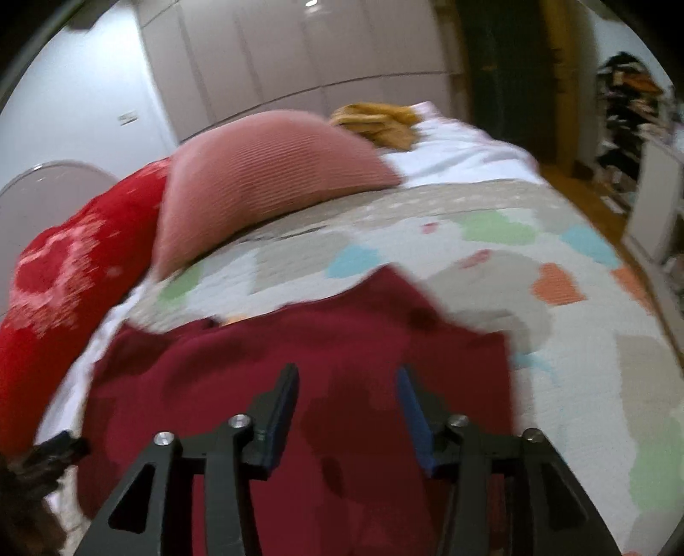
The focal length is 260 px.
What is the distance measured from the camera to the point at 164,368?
195 millimetres

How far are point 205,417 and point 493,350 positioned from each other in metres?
0.209

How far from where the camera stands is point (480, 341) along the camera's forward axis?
15.6cm

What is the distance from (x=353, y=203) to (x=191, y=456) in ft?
1.221

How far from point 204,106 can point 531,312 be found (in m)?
2.240

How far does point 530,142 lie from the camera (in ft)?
5.914

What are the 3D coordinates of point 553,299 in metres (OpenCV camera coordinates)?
(0.186, -0.003, 0.178)

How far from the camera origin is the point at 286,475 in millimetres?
128

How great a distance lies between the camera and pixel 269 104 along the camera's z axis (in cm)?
139.5

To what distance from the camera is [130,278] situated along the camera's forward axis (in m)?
0.390

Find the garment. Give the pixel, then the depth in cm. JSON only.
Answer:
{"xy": [240, 367], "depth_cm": 19.1}

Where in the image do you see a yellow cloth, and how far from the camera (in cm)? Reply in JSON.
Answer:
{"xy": [376, 122], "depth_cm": 52.3}

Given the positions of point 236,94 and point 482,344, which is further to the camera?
point 236,94

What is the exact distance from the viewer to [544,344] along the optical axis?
0.158 meters

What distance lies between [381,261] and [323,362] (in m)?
0.136

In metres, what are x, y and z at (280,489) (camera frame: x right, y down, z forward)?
(-0.037, 0.109, 0.122)

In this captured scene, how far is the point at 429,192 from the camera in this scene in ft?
1.172

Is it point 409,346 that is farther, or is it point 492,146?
point 492,146

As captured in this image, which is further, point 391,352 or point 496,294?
point 496,294
